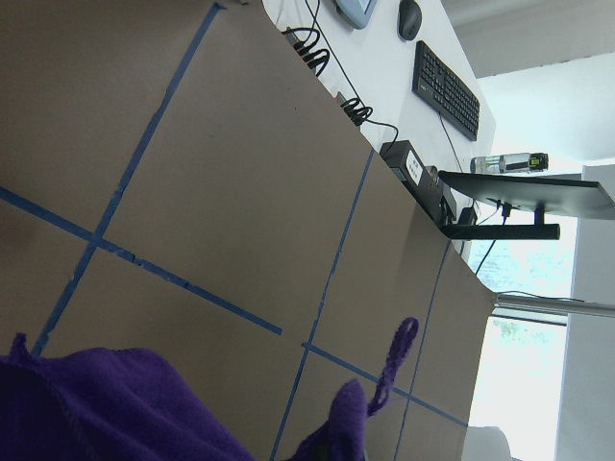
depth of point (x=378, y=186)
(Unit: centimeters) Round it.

~90 centimeters

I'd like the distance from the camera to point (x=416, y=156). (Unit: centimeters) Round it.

~110 centimeters

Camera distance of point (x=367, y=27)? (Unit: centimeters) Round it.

~103 centimeters

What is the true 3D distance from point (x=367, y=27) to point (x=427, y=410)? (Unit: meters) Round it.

~0.92 meters

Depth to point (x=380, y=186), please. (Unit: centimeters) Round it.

~90 centimeters

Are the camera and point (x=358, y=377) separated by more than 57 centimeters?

Yep

